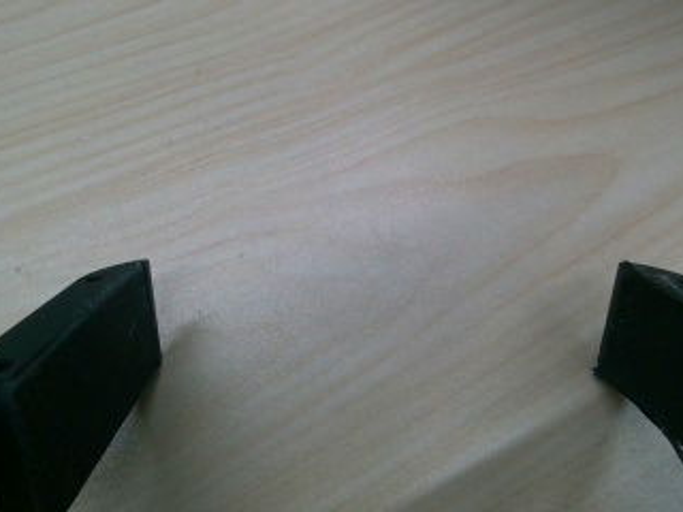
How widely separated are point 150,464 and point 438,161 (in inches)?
3.75

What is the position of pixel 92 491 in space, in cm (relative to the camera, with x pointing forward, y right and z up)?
(8.7, -4.7, -4.5)

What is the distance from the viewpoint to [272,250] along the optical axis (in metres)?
0.11

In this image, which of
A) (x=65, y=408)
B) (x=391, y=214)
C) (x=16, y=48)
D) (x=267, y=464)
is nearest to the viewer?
(x=65, y=408)

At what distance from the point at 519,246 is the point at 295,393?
0.201ft

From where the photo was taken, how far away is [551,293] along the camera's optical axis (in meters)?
0.10

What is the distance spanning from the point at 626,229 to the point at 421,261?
0.05m

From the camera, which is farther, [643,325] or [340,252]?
[340,252]

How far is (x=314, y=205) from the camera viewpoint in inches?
4.51

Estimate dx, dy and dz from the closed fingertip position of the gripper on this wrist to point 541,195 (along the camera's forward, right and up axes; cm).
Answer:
(0.2, 4.1, 2.3)

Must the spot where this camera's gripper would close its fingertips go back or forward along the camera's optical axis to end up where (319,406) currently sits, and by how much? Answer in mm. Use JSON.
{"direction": "back", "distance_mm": 20}

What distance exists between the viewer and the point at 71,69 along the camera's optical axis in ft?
0.45

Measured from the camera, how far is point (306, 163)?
12.0cm

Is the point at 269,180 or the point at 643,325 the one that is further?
the point at 269,180

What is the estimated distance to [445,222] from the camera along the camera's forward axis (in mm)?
112

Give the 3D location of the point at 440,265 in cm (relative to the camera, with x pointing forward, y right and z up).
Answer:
(10.7, 2.3, -0.2)

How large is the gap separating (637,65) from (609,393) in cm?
9.8

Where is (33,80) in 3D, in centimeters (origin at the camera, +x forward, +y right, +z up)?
(13.5, -9.1, 5.2)

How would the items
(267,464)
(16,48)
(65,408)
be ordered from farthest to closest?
1. (16,48)
2. (267,464)
3. (65,408)

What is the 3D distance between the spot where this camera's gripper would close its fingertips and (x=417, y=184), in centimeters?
2.8

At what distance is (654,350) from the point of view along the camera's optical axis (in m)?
0.07

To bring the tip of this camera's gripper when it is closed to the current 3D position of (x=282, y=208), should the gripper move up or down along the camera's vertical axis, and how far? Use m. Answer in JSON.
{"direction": "up", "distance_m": 0.019}

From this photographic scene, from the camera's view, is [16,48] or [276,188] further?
[16,48]

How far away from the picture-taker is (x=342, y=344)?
0.326 ft

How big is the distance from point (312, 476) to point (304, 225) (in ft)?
0.18

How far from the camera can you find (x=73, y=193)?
0.12 meters

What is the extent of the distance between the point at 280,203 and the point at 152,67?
0.207 ft
